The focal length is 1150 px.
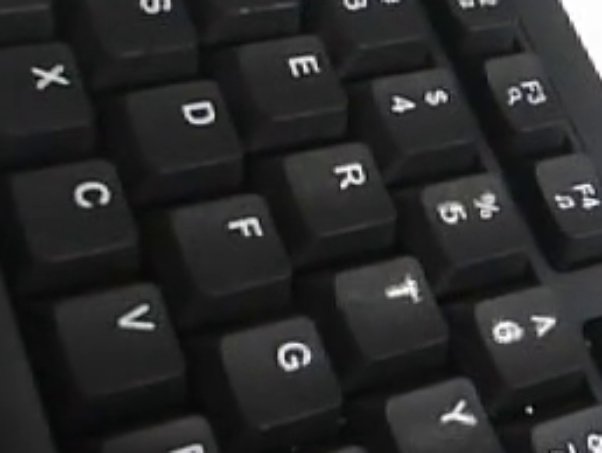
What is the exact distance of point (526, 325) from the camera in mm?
165

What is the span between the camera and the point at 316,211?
0.162 metres

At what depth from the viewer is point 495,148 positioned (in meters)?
0.182

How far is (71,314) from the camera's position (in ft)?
0.468

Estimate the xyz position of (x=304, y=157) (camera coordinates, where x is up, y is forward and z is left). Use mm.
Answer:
(10, 166, 0)

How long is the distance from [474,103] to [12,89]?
73 mm

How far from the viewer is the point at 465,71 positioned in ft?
0.613

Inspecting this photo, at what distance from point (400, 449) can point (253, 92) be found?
5.6cm

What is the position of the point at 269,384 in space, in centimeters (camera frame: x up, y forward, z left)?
(-2.0, 14.7, 0.4)

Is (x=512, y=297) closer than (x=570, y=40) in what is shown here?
Yes

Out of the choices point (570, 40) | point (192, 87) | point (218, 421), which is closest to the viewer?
point (218, 421)

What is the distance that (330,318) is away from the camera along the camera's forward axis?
0.511ft

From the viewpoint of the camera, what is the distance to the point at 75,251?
0.482ft

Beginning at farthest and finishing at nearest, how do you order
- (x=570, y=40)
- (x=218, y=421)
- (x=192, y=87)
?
(x=570, y=40), (x=192, y=87), (x=218, y=421)

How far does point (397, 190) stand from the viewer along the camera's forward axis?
0.172m

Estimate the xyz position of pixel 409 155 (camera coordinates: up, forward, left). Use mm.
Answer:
(10, 172, -16)

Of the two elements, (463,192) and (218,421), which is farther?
(463,192)

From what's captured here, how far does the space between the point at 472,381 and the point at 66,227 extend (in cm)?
6.0

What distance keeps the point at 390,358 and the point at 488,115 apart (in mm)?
49

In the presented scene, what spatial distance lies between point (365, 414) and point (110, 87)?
0.191ft

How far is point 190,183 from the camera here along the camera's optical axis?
0.522 feet

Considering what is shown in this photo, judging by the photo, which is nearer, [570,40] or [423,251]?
[423,251]

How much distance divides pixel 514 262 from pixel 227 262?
45 millimetres
